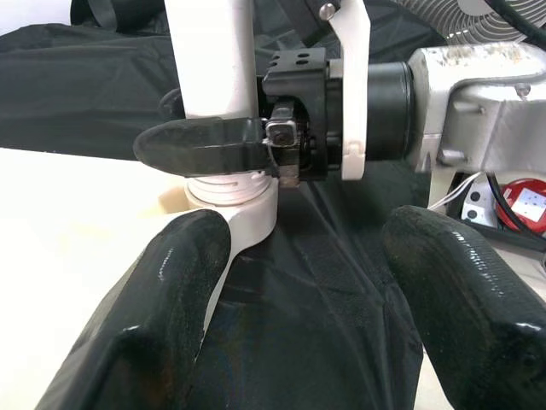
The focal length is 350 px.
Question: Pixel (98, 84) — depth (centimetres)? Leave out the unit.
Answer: 35.2

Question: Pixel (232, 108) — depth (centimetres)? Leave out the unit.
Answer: 15.5

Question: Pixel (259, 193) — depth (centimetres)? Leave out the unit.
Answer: 17.5

